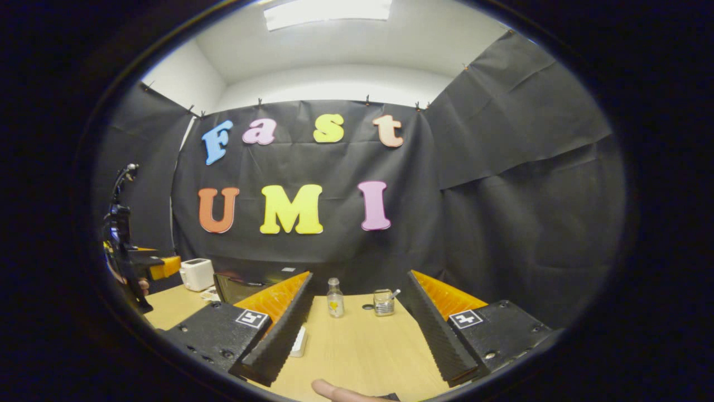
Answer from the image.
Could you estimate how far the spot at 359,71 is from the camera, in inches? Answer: 51.5
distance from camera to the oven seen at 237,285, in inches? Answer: 22.5
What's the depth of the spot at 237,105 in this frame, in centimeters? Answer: 94.8
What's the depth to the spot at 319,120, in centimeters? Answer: 103.1
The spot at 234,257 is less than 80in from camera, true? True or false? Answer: true
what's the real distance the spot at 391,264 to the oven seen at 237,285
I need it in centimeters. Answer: 80.1
